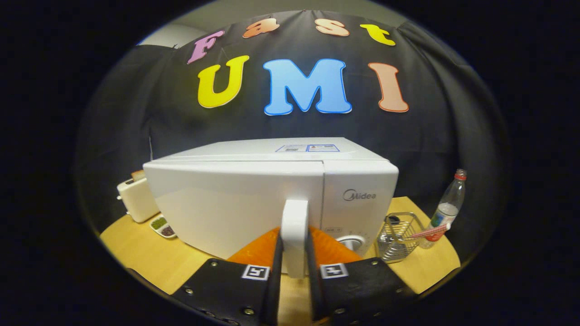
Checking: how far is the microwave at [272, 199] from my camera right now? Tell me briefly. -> Close to 13.0 centimetres.
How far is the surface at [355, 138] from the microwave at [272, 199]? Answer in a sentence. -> My estimate is 51.6 centimetres.
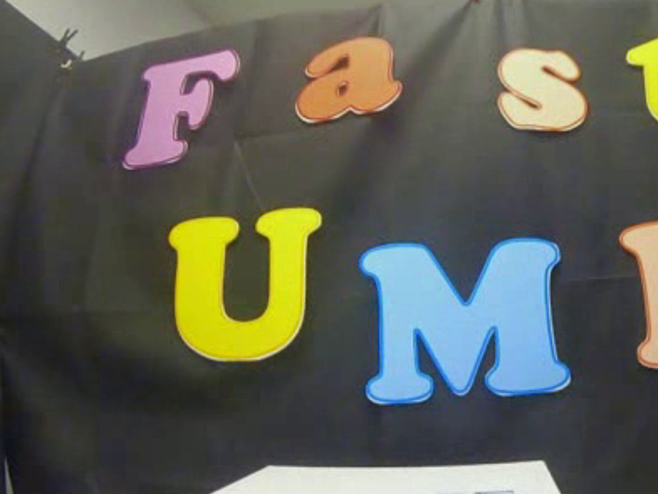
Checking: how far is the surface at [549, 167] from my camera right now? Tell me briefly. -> Close to 94.8 centimetres.
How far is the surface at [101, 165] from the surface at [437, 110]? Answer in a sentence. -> My estimate is 78.4 centimetres.
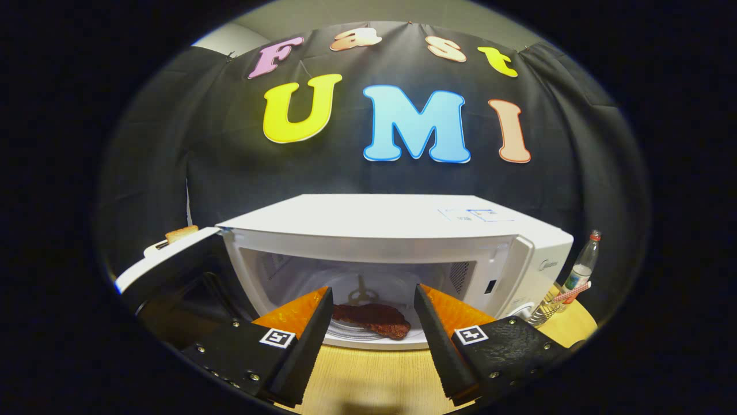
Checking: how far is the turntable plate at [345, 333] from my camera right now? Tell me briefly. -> Close to 23.0 centimetres.
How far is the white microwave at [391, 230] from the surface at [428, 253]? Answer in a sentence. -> My estimate is 3.7 centimetres.
